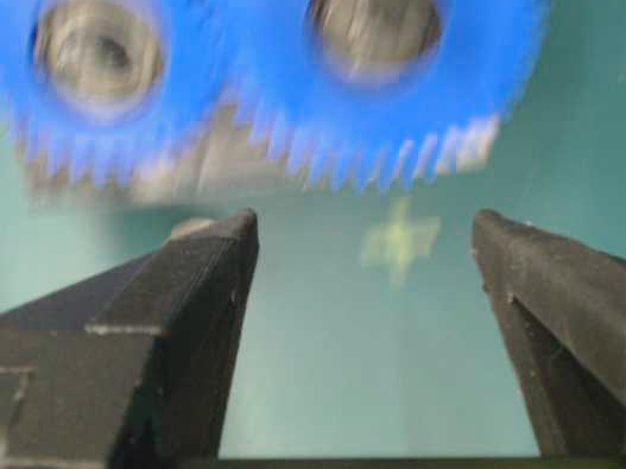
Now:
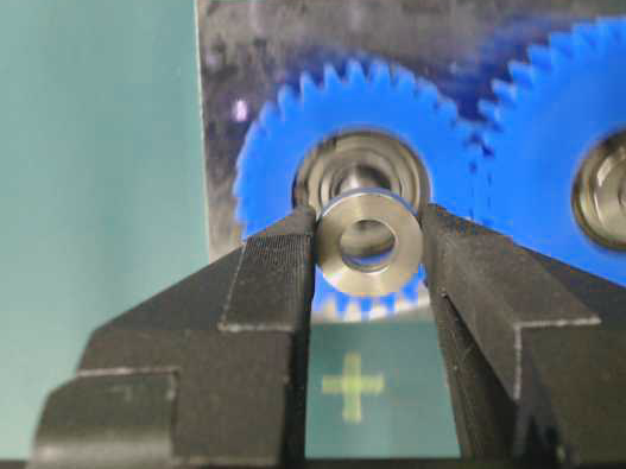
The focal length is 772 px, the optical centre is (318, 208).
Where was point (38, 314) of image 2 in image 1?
out of view
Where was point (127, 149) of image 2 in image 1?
out of view
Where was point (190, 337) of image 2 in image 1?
on the gripper
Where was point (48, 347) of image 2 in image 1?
out of view
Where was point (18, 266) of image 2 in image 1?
out of view
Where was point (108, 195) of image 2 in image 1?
out of view
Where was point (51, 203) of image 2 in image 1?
out of view
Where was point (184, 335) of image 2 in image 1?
on the gripper
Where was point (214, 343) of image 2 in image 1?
on the gripper
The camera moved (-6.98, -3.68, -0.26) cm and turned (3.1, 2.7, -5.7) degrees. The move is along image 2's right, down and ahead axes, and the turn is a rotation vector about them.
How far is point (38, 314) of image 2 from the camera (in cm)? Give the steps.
Same point in image 1: out of view, so can't triangulate
Depth ~ 27.2 cm
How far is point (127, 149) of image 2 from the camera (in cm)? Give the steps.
Same point in image 1: out of view, so can't triangulate
Depth ~ 25.8 cm
